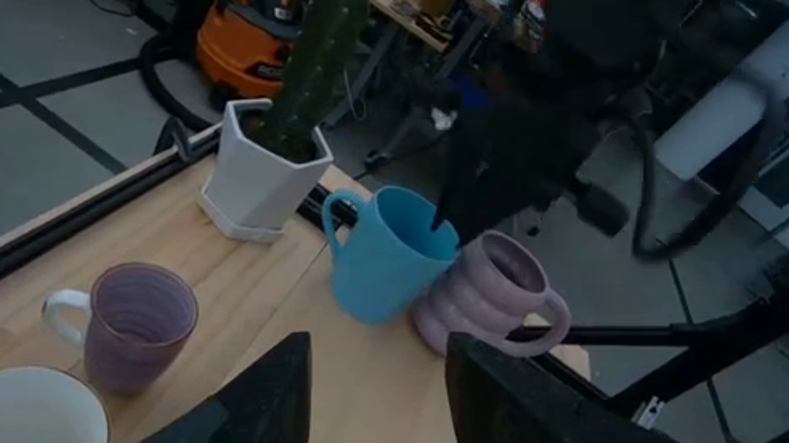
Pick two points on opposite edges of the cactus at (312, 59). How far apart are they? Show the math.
Physical size ≈ 6.2 cm
Endpoints: (291, 50), (342, 73)
Size in pixels = √((342 - 291)² + (73 - 50)²) = 56 px
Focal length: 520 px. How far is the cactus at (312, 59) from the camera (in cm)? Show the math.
Depth = focal length · physical size / size in pixels = 520 · 6.2 / 56 = 57.6 cm
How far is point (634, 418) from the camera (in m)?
0.759
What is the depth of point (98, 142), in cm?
203.2
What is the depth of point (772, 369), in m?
3.797
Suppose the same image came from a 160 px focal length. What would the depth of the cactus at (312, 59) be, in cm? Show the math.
Depth = focal length · physical size / size in pixels = 160 · 6.2 / 56 = 17.7 cm
